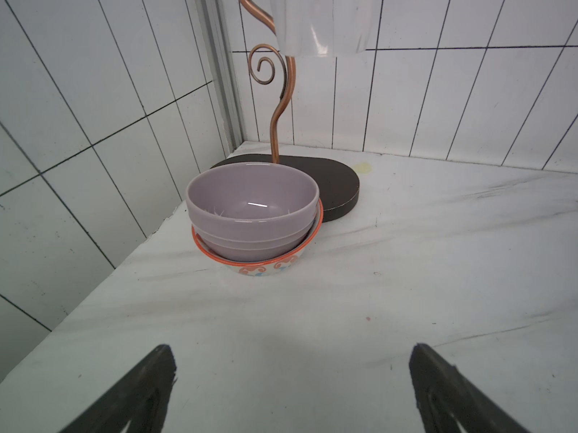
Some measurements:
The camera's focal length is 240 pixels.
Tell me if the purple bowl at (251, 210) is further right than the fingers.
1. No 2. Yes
1. No
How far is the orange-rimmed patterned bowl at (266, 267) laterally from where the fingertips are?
1.6 cm to the left
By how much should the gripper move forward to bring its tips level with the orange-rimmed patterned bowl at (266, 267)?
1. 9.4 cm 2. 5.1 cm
1. 9.4 cm
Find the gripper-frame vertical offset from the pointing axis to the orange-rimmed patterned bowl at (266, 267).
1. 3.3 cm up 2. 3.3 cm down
2. 3.3 cm down
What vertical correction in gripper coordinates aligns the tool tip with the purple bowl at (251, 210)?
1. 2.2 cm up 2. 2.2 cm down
2. 2.2 cm down
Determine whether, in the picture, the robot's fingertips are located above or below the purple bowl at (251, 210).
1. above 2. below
2. below
